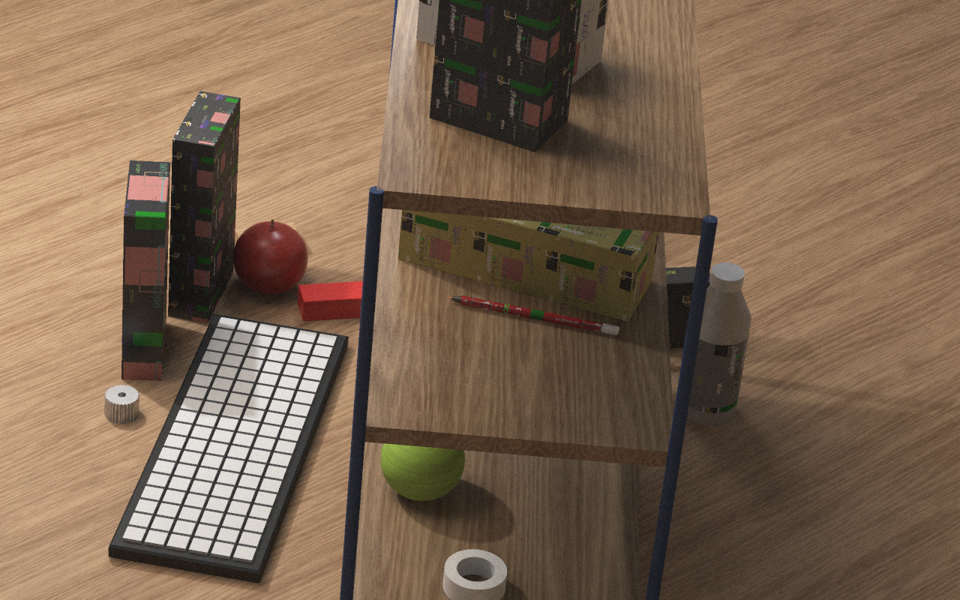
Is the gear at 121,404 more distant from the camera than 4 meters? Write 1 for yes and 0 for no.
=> 0
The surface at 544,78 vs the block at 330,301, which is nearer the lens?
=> The surface at 544,78 is nearer.
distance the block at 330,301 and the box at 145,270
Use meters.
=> 0.23 meters or so.
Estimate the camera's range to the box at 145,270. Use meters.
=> 2.49 meters, roughly.
